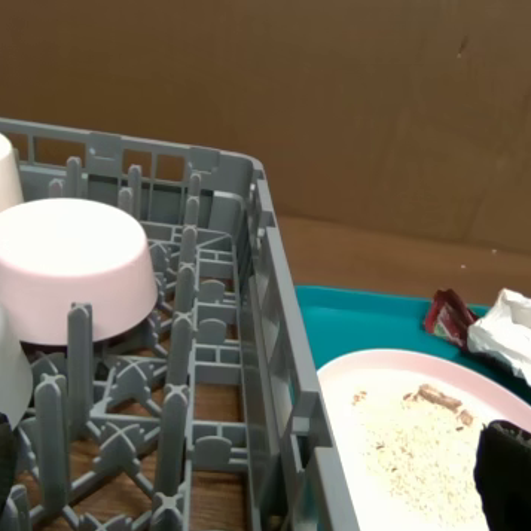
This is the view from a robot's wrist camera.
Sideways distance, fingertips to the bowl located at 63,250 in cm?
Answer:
left: 10.8 centimetres
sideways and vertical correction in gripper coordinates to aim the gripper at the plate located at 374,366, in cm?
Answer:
right: 9.2 centimetres, down: 14.6 centimetres
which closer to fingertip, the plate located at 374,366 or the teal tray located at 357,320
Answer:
the plate
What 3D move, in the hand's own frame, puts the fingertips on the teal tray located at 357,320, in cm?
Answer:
right: 10.0 centimetres, down: 16.4 centimetres, forward: 30.6 centimetres
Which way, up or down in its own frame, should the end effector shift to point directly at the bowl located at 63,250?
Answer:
down
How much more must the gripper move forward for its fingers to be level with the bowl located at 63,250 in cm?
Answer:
approx. 18.8 centimetres
